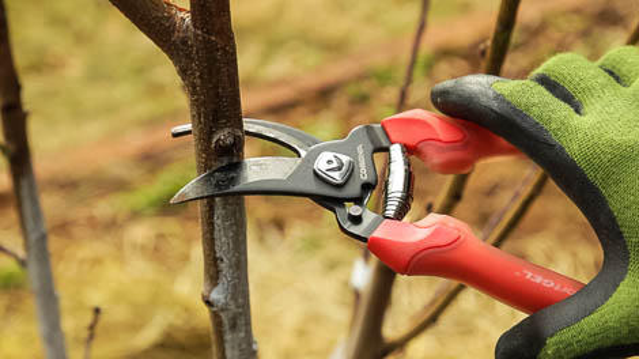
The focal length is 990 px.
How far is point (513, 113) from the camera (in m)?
0.403
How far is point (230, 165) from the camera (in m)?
0.380
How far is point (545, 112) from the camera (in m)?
0.400
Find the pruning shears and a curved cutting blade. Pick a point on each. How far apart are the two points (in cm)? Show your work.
Pruning shears: pixel (388, 233), depth ≈ 39.3 cm
Curved cutting blade: pixel (267, 133), depth ≈ 42.9 cm
Offset in the image plane ≈ 6.5 cm
Depth offset = 42.9 − 39.3 = 3.6 cm
Total distance = √(offset in the image plane² + depth offset²) = √(6.5² + 3.6²) = 7.4 cm
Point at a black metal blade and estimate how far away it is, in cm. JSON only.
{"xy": [242, 180], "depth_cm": 37.8}
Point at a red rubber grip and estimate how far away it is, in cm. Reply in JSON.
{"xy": [467, 261], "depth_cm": 39.8}
